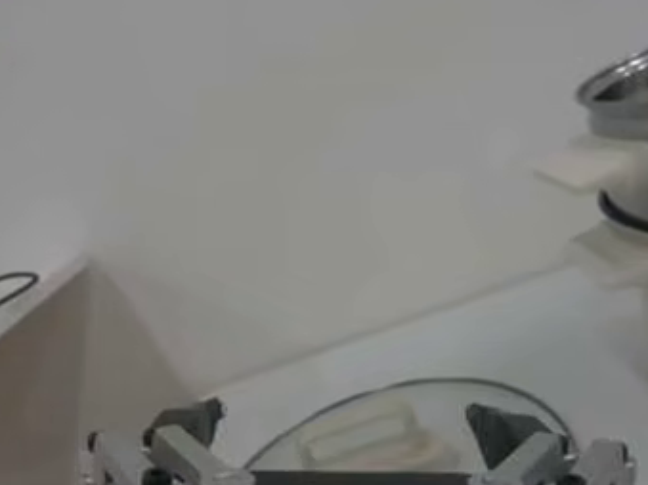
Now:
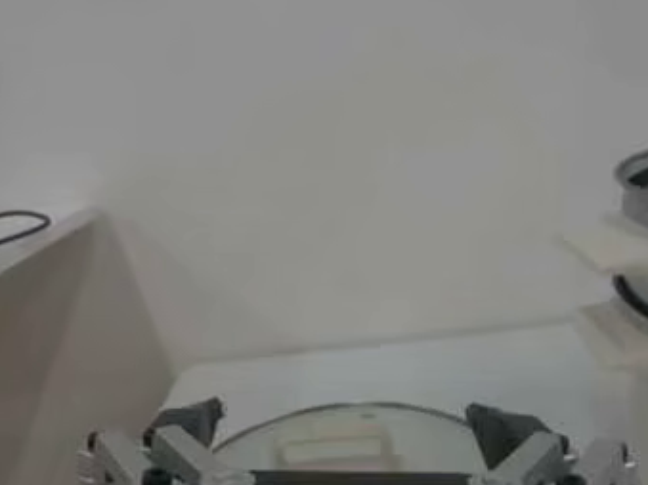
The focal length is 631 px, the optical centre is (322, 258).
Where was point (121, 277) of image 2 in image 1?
[124, 319]
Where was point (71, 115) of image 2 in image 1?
[41, 171]
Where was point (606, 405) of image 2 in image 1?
[627, 334]
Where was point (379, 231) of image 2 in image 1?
[366, 216]
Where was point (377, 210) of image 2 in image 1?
[359, 196]
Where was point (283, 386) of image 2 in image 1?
[305, 389]
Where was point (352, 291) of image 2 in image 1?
[353, 281]
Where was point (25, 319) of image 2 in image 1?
[41, 382]
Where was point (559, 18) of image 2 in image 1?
out of view
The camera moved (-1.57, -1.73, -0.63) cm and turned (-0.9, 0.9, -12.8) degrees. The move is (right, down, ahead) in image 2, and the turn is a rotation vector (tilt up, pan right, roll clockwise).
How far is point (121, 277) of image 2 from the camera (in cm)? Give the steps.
In image 1: (124, 319)
Lens distortion: small
Corrected for the turn = (124, 319) rotated by (0.9, -0.9, 12.8) degrees = (106, 263)
Shift in x = 106 - 121 = -15 px
Pixels from centre = 106 - 322 = -216 px
Depth = (focal length * move right - pixels from centre * move ahead) / shift = (631 * (-1.57) - (-216) * (-0.63)) / (-15) = (-990.67 - 136.08) / (-15) = -1126.75 / (-15) = 75.1 cm
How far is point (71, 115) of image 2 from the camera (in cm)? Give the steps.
In image 1: (41, 171)
Lens distortion: small
Corrected for the turn = (41, 171) rotated by (0.9, -0.9, 12.8) degrees = (56, 98)
Shift in y = 98 - 115 = -17 px
Pixels from centre = 98 - 258 = -160 px
Depth = (focal length * move down - pixels from centre * move ahead) / shift = (631 * (-1.73) - (-160) * (-0.63)) / (-17) = (-1091.63 - 100.8) / (-17) = -1192.43 / (-17) = 70.1 cm
